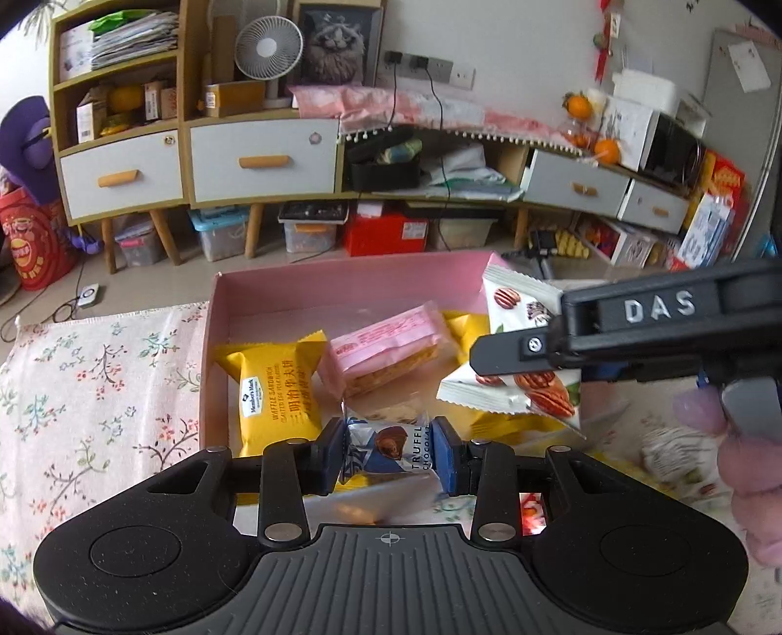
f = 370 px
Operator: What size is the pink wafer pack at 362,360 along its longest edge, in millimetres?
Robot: roughly 90 mm
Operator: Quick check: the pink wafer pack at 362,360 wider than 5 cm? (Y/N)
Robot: N
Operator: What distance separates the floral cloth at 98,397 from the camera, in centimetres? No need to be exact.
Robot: roughly 21 cm
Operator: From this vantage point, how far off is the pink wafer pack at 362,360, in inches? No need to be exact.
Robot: roughly 9 in
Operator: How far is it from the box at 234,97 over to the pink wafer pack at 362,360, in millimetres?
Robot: roughly 797 mm
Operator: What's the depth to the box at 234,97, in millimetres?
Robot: roughly 658 mm
